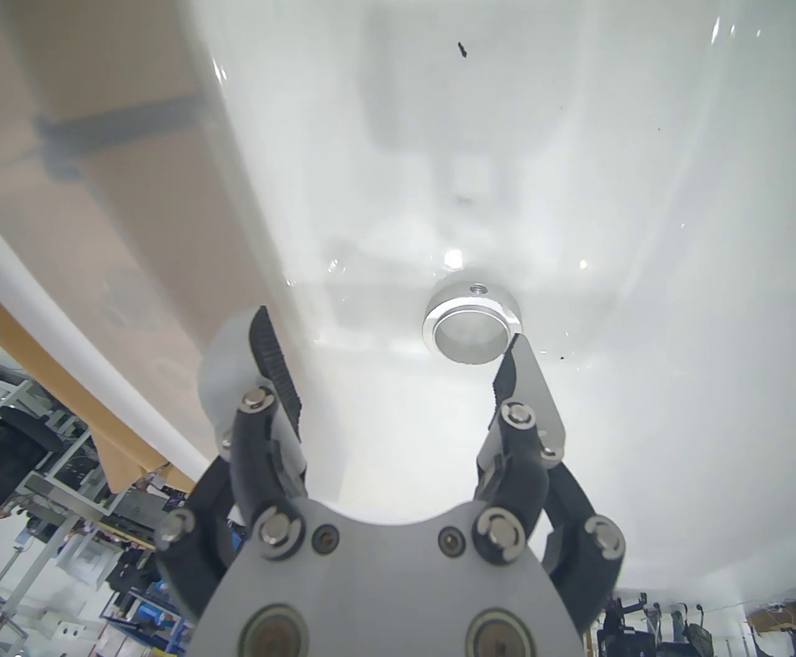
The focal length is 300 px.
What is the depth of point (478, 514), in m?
0.061
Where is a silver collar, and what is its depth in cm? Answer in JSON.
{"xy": [472, 321], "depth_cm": 14.9}
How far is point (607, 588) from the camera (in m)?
0.056
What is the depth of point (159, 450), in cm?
11.4
